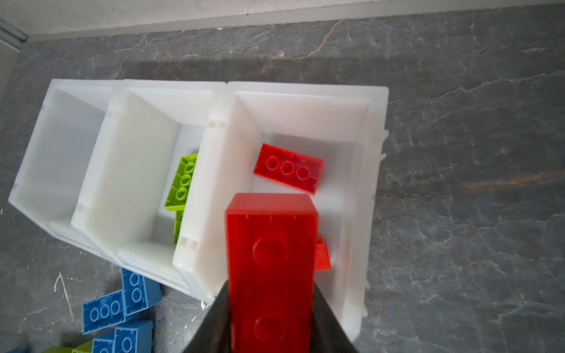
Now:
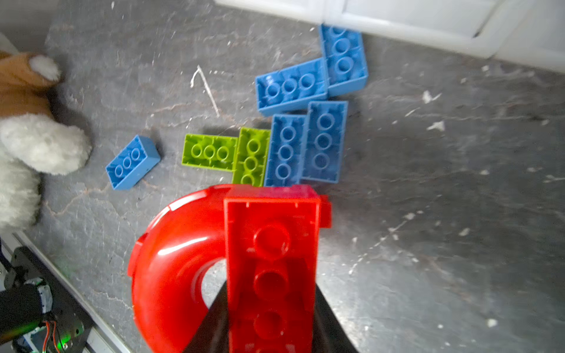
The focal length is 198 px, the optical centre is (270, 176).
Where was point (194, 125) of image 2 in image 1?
[55, 329]
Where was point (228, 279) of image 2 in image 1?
moved
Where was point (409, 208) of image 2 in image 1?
out of view
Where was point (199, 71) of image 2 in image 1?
[60, 276]
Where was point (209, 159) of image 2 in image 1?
out of view
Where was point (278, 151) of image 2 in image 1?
out of view
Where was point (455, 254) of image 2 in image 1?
out of view
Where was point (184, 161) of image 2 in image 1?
out of view
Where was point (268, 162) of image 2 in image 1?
out of view
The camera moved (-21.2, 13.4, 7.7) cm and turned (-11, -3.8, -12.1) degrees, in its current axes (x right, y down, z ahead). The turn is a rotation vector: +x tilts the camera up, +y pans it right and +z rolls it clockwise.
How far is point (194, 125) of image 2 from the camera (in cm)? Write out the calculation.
Same point in image 1: (55, 329)
Lens distortion: small, but non-square pixels can throw off triangulation
Depth by eye ≈ 23.9 cm
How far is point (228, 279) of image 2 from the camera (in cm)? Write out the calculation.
Same point in image 1: it moved, so can't triangulate
Depth by eye ≈ 6.8 cm
